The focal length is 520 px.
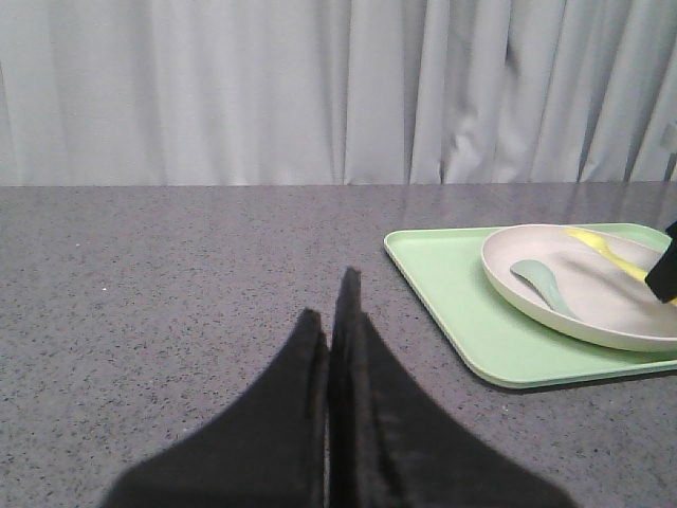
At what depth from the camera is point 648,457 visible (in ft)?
1.13

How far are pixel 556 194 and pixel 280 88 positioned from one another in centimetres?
46.5

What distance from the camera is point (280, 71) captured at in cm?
71.3

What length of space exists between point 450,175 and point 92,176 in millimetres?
535

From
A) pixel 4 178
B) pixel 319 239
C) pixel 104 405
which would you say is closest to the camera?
pixel 104 405

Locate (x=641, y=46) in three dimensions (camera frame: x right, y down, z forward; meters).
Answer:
(0.472, -0.288, 0.816)

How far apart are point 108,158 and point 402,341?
493mm

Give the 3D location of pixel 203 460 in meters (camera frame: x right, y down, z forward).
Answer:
(-0.016, 0.027, 0.062)

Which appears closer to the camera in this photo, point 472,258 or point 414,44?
point 472,258

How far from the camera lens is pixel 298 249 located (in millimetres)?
588

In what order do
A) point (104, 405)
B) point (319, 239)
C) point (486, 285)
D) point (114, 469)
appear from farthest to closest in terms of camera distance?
point (319, 239) → point (486, 285) → point (104, 405) → point (114, 469)

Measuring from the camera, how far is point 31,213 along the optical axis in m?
0.62

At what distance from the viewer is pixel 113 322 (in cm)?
43.8

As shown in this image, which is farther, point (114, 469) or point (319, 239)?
point (319, 239)

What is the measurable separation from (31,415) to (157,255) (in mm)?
230

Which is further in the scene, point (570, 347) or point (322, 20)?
point (322, 20)

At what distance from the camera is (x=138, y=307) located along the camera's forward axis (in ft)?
1.51

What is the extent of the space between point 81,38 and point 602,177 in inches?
32.74

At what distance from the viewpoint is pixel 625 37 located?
810mm

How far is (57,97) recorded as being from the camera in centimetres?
65.9

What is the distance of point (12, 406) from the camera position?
346mm

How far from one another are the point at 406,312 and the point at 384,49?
1.335 ft

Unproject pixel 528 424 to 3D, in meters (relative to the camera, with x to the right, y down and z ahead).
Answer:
(0.131, 0.135, 0.363)
